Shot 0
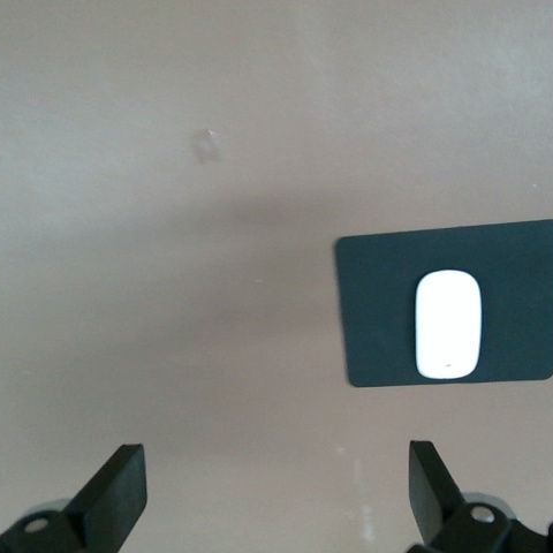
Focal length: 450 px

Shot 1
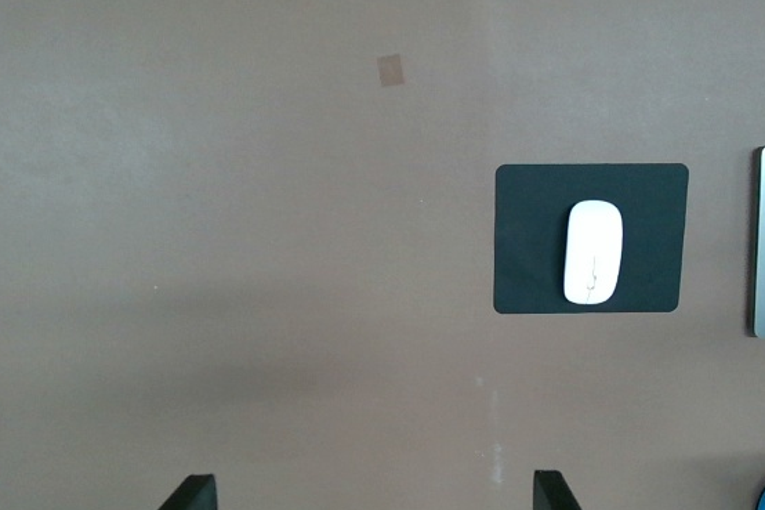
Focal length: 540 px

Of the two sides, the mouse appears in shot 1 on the right.
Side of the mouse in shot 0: right.
